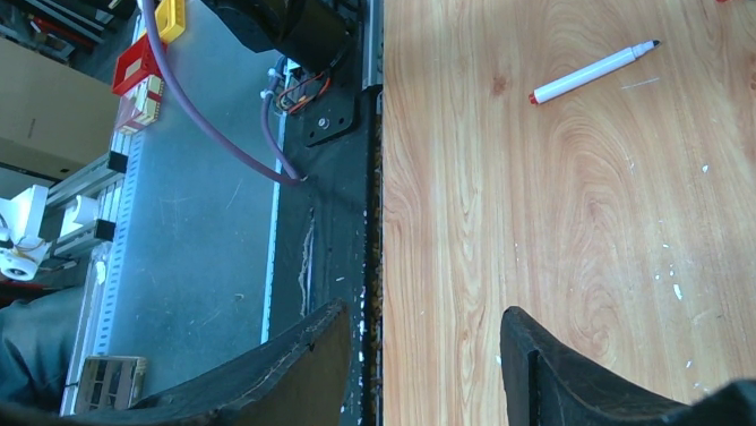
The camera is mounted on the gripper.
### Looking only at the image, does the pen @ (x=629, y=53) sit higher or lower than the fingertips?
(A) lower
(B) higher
B

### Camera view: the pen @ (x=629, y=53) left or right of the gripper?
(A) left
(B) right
B

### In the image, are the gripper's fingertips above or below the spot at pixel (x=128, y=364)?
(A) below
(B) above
B

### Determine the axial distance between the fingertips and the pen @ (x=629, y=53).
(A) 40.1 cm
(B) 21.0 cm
B

